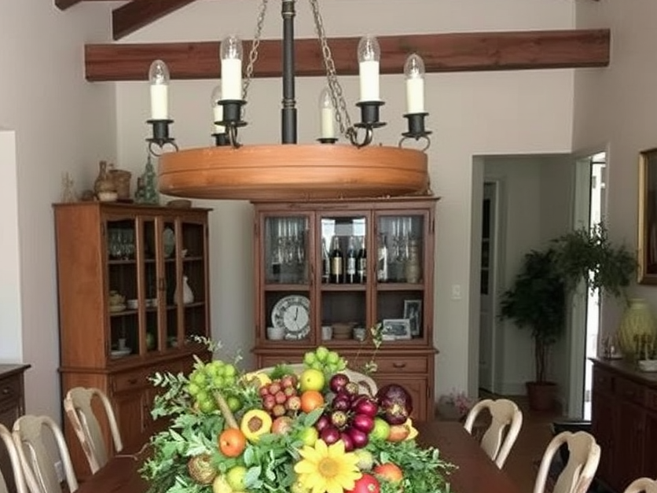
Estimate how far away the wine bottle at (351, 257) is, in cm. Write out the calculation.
Endpoints: (351, 237), (350, 283)
Physical size: about 31.7 cm
Size in the image = sqrt((351 - 350)^2 + (283 - 237)^2) = 46 px
Focal length: about 960 px
Distance = focal length * physical size / size in the image = 960 * 31.7 / 46 = 661.6 cm
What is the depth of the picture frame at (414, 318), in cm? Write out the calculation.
Endpoints: (412, 298), (412, 338)
Physical size: about 27.4 cm
Size in the image = 338 - 298 = 40 px
Distance = focal length * physical size / size in the image = 960 * 27.4 / 40 = 657.6 cm
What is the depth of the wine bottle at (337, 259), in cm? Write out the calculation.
Endpoints: (336, 236), (336, 284)
Physical size: about 32.5 cm
Size in the image = 284 - 236 = 48 px
Distance = focal length * physical size / size in the image = 960 * 32.5 / 48 = 650.0 cm
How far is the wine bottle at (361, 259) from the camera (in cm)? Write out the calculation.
Endpoints: (362, 239), (362, 284)
Physical size: about 30.3 cm
Size in the image = 284 - 239 = 45 px
Distance = focal length * physical size / size in the image = 960 * 30.3 / 45 = 646.4 cm
